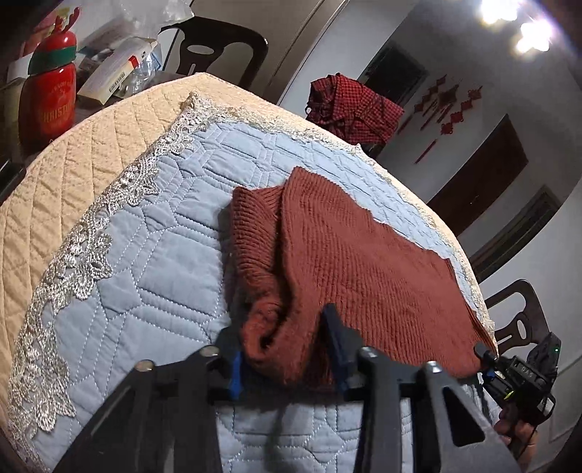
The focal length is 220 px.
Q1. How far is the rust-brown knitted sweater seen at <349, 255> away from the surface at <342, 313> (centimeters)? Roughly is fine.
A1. 5

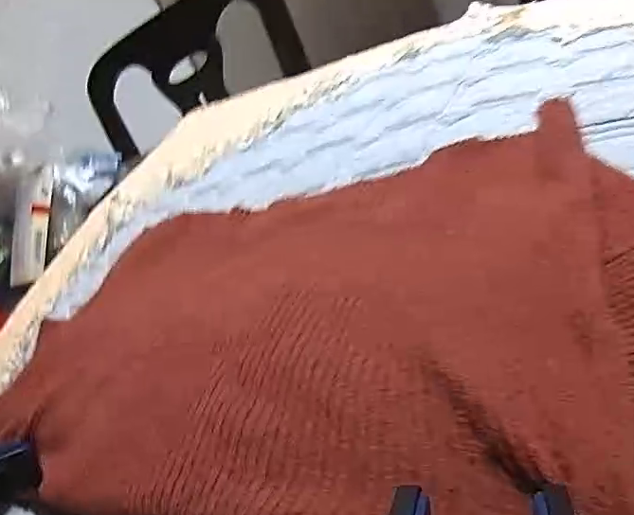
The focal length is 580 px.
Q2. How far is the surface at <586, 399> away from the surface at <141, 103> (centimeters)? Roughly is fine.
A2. 110

